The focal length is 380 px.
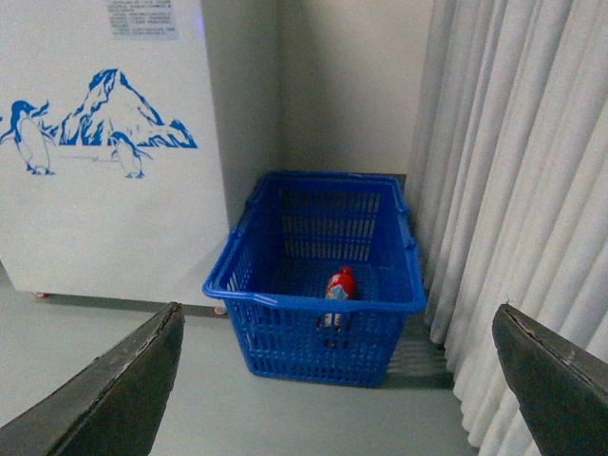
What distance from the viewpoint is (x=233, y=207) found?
728 mm

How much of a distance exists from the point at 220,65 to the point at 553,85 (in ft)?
1.523

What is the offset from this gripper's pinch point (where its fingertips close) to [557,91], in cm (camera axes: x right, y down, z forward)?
(25.1, -16.7, 28.3)

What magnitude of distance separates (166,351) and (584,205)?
1.329ft

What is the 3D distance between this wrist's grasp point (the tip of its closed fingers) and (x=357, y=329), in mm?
546

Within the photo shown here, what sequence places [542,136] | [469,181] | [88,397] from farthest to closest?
[469,181] > [542,136] > [88,397]

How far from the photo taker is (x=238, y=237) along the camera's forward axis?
71.5 centimetres

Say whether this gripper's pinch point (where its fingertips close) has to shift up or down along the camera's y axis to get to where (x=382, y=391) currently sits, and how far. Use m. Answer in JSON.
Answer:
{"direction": "down", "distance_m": 0.283}

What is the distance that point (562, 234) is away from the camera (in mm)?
383

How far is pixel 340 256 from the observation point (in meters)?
1.003

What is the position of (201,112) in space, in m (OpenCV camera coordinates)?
(-0.164, -0.192, 0.604)

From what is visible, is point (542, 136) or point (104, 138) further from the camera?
point (104, 138)

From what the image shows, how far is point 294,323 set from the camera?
0.640m

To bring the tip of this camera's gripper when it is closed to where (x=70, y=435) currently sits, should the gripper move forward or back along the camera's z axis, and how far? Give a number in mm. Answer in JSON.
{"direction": "back", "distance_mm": 40}

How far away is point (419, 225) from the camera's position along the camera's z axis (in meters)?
0.877

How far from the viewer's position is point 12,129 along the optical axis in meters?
0.646

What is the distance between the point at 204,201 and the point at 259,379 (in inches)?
14.45

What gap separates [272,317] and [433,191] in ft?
1.405

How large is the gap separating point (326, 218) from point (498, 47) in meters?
0.548

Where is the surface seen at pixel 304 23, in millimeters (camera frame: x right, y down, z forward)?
(0, -498, 893)

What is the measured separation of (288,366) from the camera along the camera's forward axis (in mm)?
719

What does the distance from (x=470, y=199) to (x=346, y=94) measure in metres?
0.493

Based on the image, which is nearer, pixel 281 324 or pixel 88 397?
pixel 88 397

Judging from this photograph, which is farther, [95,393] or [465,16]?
[465,16]

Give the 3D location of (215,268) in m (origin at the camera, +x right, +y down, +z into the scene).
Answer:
(-0.150, 0.060, 0.637)

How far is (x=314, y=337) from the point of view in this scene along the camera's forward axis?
658 millimetres

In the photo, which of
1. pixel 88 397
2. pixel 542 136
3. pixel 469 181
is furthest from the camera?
pixel 469 181
